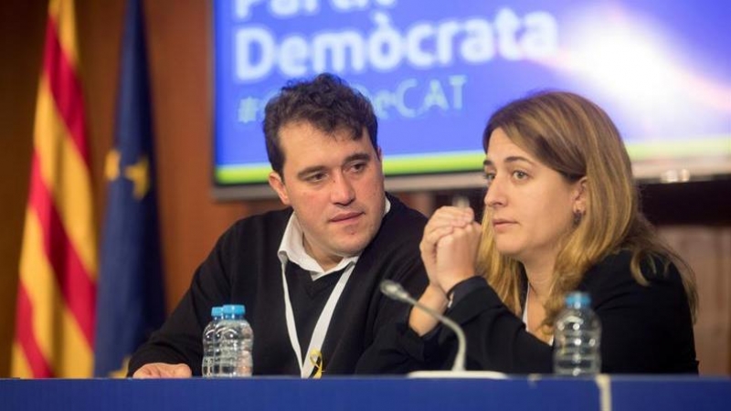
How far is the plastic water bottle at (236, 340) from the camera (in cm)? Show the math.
Edge pixels: (235, 304), (233, 377)
Physical size across the view ≈ 18.3 cm
Size in pixels = sqrt((235 - 233)^2 + (377 - 304)^2) = 73 px
Focal length ≈ 2370 px
Distance = focal length * physical size / size in pixels = 2370 * 18.3 / 73 = 594.1 cm
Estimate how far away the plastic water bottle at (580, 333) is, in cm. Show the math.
Edge pixels: (577, 291), (577, 376)
Physical size across the view ≈ 16.9 cm
Size in pixels = 376 - 291 = 85 px
Distance = focal length * physical size / size in pixels = 2370 * 16.9 / 85 = 471.2 cm
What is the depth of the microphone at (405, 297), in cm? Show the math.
Edge pixels: (385, 280), (465, 369)
Physical size across the view ≈ 22.0 cm
Size in pixels = sqrt((465 - 385)^2 + (369 - 280)^2) = 120 px
Distance = focal length * physical size / size in pixels = 2370 * 22.0 / 120 = 434.5 cm
